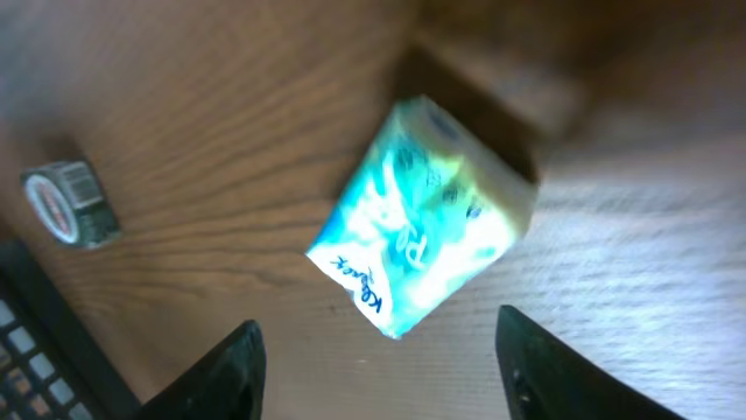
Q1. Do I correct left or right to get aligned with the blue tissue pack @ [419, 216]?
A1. right

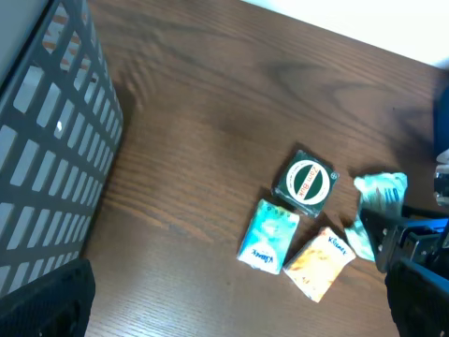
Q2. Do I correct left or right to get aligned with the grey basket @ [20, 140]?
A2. left

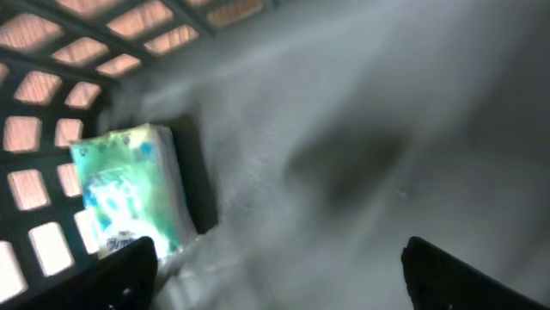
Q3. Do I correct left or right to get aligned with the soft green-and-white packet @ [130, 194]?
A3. left

